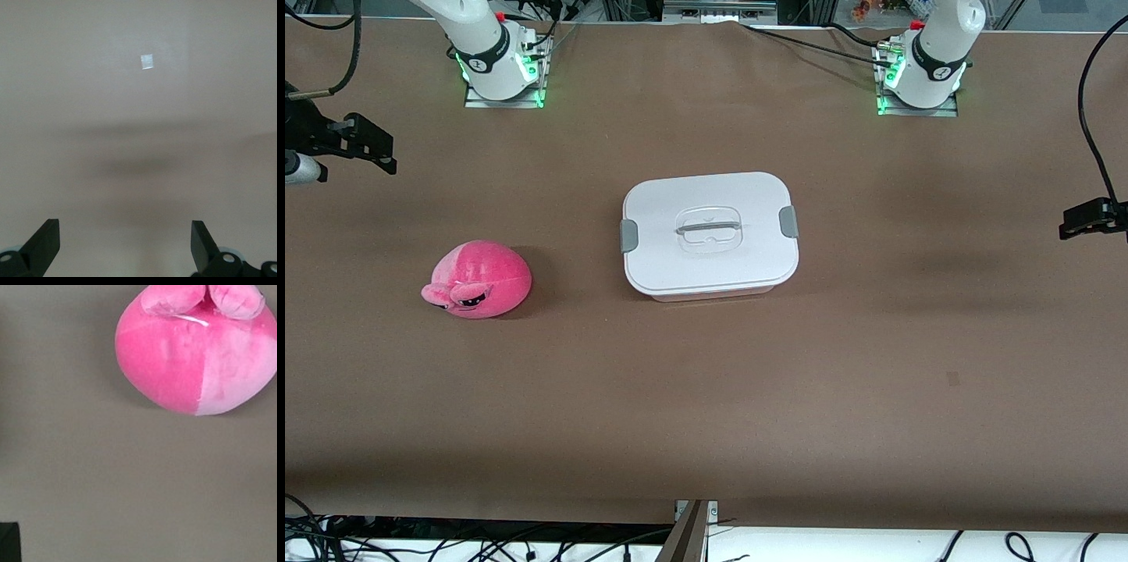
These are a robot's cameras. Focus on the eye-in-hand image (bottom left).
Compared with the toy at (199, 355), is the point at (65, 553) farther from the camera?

Yes.

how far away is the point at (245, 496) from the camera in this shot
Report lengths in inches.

24.5 inches, roughly.

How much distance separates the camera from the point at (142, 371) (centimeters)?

The depth is 48.3 centimeters.

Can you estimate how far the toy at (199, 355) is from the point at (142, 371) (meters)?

0.074 meters

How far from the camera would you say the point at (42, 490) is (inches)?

Approximately 26.0 inches.

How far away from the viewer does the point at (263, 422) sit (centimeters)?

58.8 centimeters.

